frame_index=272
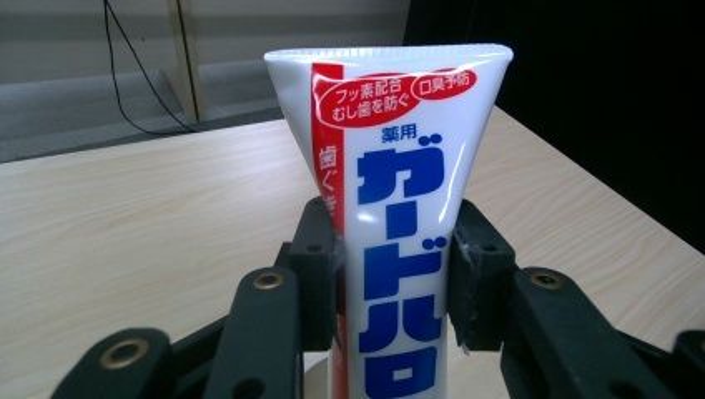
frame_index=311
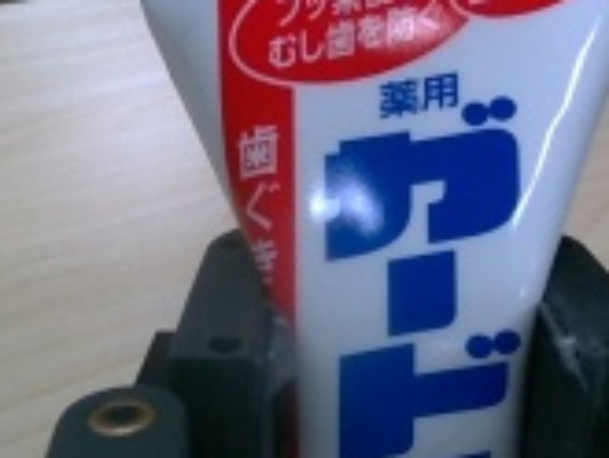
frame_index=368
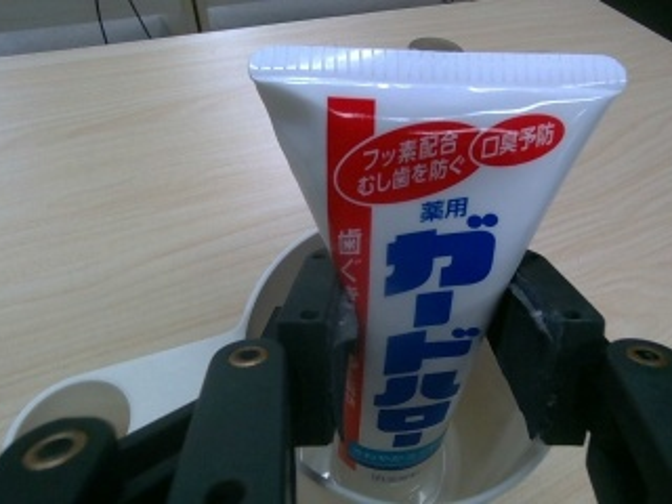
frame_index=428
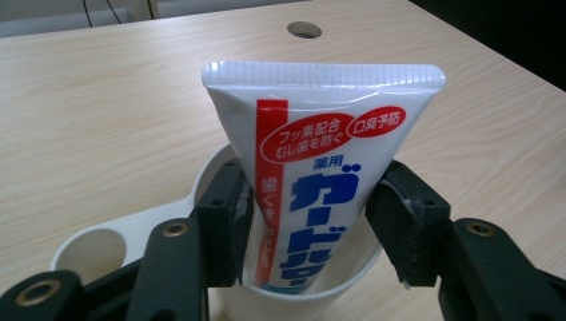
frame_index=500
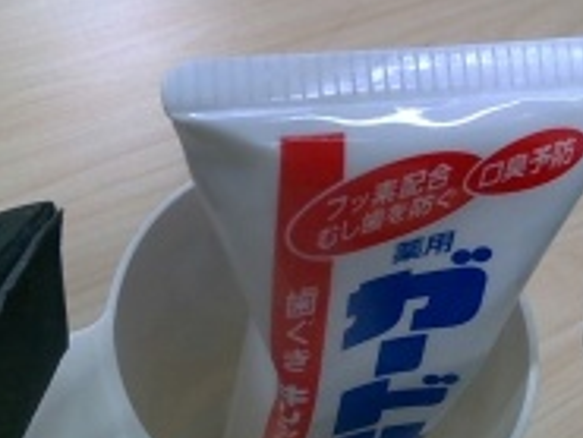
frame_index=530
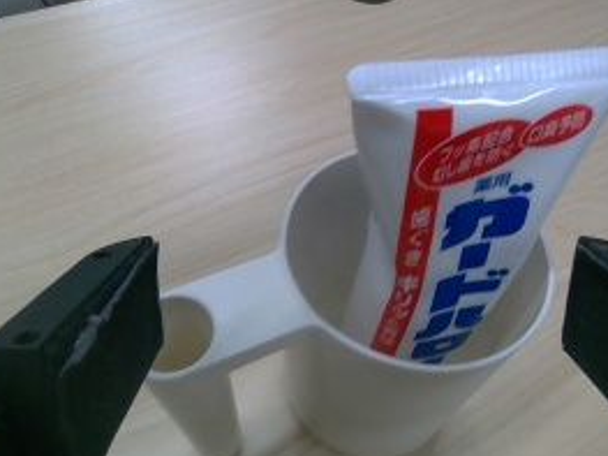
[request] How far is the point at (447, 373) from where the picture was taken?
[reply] Approximately 0.115 m
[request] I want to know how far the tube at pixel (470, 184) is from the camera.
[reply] Approximately 0.103 m
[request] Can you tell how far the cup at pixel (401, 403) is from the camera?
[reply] Approximately 0.136 m
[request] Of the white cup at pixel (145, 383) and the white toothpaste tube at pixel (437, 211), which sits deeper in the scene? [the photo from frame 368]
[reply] The white cup
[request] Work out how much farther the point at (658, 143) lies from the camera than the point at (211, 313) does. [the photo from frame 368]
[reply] Approximately 0.095 m
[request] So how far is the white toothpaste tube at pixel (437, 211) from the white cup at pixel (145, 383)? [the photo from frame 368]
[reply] Approximately 0.066 m
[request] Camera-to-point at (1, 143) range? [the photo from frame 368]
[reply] Approximately 0.289 m
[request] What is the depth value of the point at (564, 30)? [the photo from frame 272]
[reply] Approximately 0.878 m
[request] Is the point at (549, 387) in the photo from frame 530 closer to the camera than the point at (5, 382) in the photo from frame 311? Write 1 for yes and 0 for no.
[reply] 1
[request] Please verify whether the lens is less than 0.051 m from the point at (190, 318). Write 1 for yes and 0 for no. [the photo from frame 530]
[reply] 0
